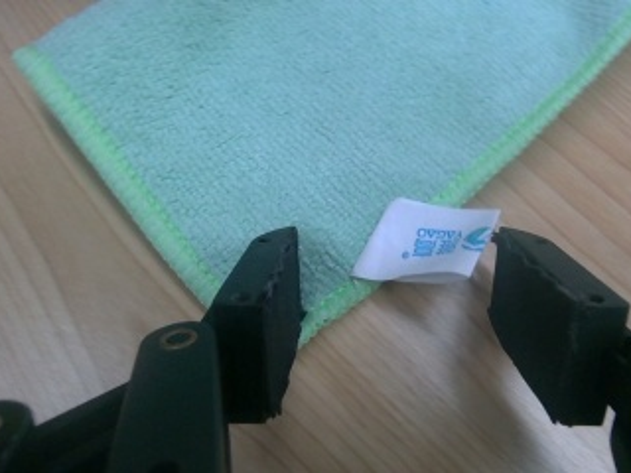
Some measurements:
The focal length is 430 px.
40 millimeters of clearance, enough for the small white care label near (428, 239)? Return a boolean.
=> true
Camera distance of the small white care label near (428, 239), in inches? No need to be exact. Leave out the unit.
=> 4
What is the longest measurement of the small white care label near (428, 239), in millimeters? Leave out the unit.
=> 24
